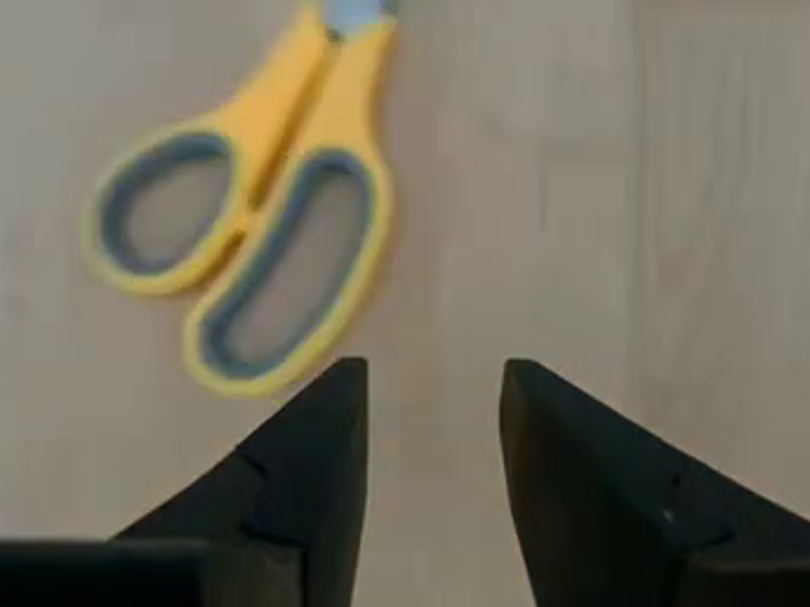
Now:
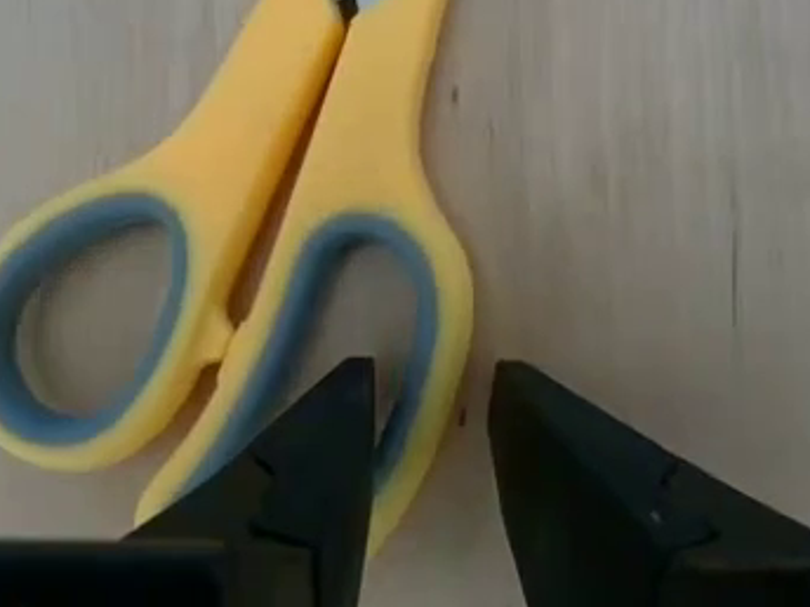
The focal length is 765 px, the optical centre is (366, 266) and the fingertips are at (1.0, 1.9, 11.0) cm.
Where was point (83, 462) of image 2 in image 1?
[155, 288]
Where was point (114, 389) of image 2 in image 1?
[180, 244]
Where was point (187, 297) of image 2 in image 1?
[230, 192]
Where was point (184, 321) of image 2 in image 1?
[227, 206]
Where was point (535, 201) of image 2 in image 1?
[434, 154]
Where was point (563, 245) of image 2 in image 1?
[448, 181]
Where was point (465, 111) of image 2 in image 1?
[397, 105]
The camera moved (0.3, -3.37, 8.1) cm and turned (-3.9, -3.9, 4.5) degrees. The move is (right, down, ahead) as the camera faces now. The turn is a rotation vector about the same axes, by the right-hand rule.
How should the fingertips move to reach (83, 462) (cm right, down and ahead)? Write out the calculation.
Match in image 1: (155, 288)
Lens distortion: small
Corrected for the turn = (155, 288) rotated by (3.9, 3.9, -4.5) degrees = (210, 250)
Disparity in y = 250 - 462 = -212 px
Pixels from centre = 250 - 266 = -16 px
Depth = (focal length * move down - pixels from centre * move ahead) / disparity = (765 * (-3.37) - (-16) * 8.1) / (-212) = (-2578.05 - (-129.6)) / (-212) = -2448.45 / (-212) = 11.5 cm
Right of the camera = (x - centre x) * depth / focal length = (83 - 366) * 11.5 / 765 = -4.3 cm
Down from the camera = (y - centre y) * depth / focal length = (462 - 266) * 11.5 / 765 = 2.9 cm
Offset = (right, down, depth) - fingertips = (-4.3, 2.9, 11.5) - (1.0, 1.9, 11.0) = (-5.3, 1.0, 0.5) cm
Is that point where the fingertips would close? no
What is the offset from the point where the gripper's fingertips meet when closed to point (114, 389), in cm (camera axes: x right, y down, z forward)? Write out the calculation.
Match in image 1: (180, 244)
Lens distortion: small
Corrected for the turn = (180, 244) rotated by (3.9, 3.9, -4.5) degrees = (231, 205)
Disparity in y = 205 - 389 = -184 px
Pixels from centre = 205 - 266 = -61 px
Depth = (focal length * move down - pixels from centre * move ahead) / disparity = (765 * (-3.37) - (-61) * 8.1) / (-184) = (-2578.05 - (-494.1)) / (-184) = -2083.95 / (-184) = 11.3 cm
Right of the camera = (x - centre x) * depth / focal length = (114 - 366) * 11.3 / 765 = -3.7 cm
Down from the camera = (y - centre y) * depth / focal length = (389 - 266) * 11.3 / 765 = 1.8 cm
Offset = (right, down, depth) - fingertips = (-3.7, 1.8, 11.3) - (1.0, 1.9, 11.0) = (-4.7, -0.1, 0.3) cm
Is that point where the fingertips would close? maybe
